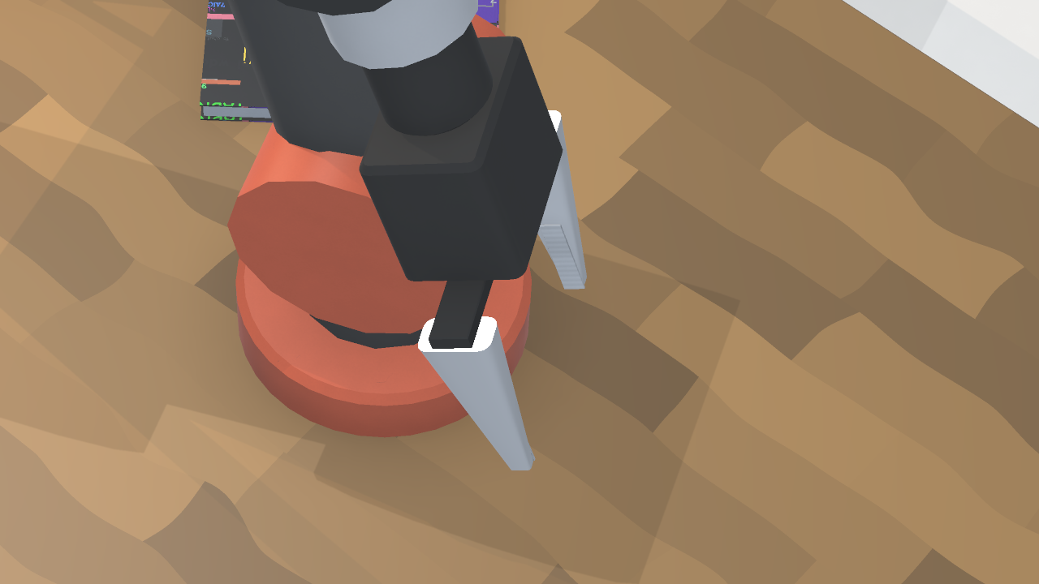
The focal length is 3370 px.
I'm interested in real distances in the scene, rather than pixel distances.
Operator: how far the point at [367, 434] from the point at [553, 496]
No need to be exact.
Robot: 0.1 metres.
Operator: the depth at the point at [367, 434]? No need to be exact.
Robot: 1.6 metres.
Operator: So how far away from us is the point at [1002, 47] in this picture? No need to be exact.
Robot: 2.5 metres.
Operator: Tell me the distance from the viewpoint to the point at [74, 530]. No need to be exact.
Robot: 1.5 metres.
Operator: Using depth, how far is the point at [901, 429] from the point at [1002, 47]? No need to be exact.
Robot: 1.0 metres.
